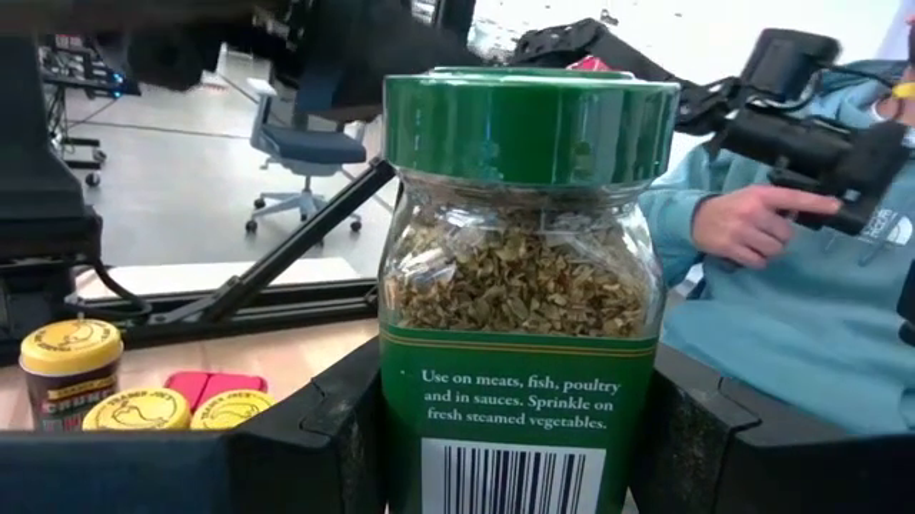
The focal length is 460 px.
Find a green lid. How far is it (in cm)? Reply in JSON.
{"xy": [509, 126], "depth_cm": 5.9}
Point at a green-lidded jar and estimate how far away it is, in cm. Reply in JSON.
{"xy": [529, 149], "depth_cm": 6.0}
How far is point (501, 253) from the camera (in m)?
0.066
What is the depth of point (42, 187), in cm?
36.1
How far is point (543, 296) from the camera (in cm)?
6.7
